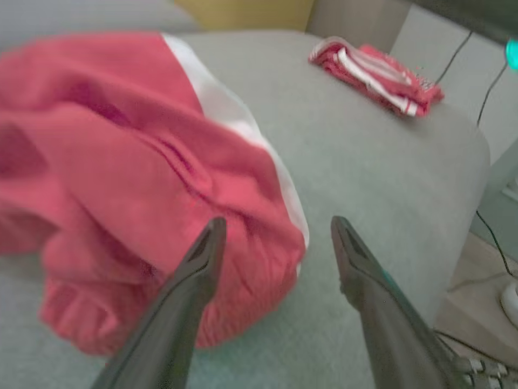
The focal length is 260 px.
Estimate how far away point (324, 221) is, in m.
0.21
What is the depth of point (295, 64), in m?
0.41
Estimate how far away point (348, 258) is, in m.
0.08
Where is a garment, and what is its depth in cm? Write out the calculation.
Location: (365, 68)
Edge pixels: (365, 94), (388, 56)
Size in the image = sqrt((388 - 365)^2 + (94 - 56)^2) = 44 px
Actual size: about 5.9 cm
Distance = focal length * actual size / size in the image = 260 * 5.9 / 44 = 34.9 cm
